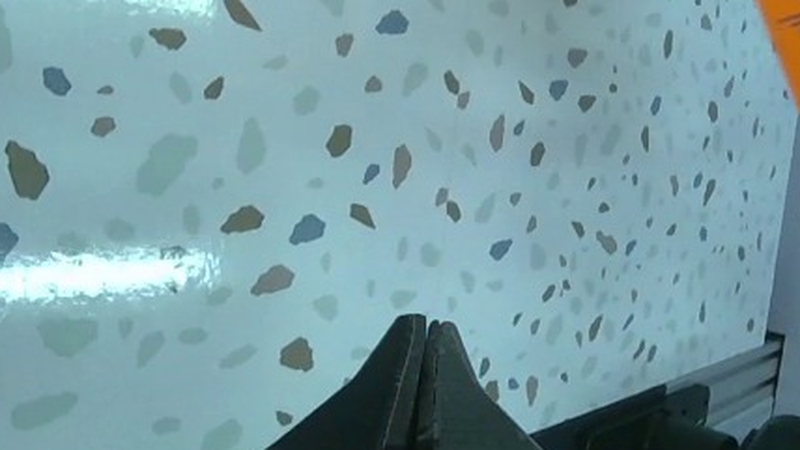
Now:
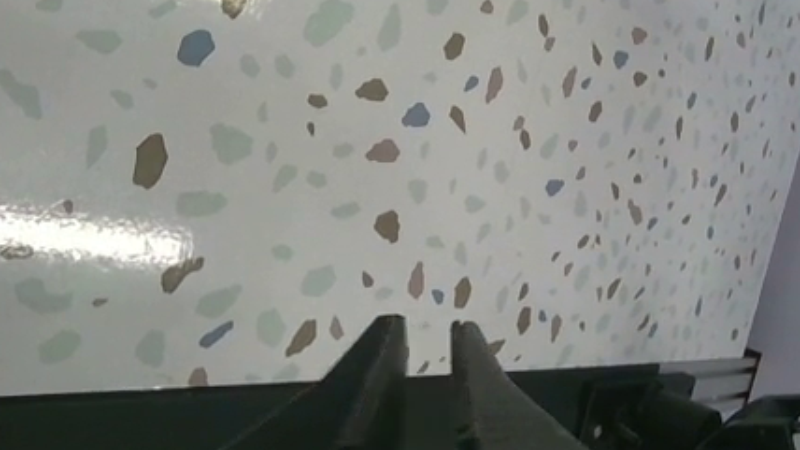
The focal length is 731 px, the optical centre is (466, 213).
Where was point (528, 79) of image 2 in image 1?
[443, 146]
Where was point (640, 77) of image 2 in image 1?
[586, 100]
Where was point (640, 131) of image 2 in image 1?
[597, 157]
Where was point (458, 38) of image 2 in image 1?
[343, 129]
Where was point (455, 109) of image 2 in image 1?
[355, 207]
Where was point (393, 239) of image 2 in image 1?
[307, 367]
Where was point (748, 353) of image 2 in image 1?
[770, 338]
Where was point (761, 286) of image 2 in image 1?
[774, 267]
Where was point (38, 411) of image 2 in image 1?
out of view
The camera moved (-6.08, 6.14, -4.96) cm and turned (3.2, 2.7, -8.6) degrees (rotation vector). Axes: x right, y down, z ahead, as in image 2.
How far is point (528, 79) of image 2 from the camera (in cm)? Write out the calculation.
In image 1: (443, 146)
Lens distortion: small
With the camera's turn undone = (443, 146) rotated by (-3.2, -2.7, 8.6) degrees = (416, 181)
Shift in x = 416 - 528 = -112 px
Pixels from centre = 416 - 466 = -50 px
Depth = (focal length * move right - pixels from centre * move ahead) / shift = (731 * (-6.08) - (-50) * (-4.96)) / (-112) = (-4444.48 - 248) / (-112) = -4692.48 / (-112) = 41.9 cm
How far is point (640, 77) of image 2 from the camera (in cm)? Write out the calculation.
In image 1: (586, 100)
Lens distortion: small
With the camera's turn undone = (586, 100) rotated by (-3.2, -2.7, 8.6) degrees = (563, 158)
Shift in y = 158 - 77 = 81 px
Pixels from centre = 158 - 213 = -55 px
Depth = (focal length * move down - pixels from centre * move ahead) / shift = (731 * 6.14 - (-55) * (-4.96)) / 81 = (4488.34 - 272.8) / 81 = 4215.54 / 81 = 52.0 cm
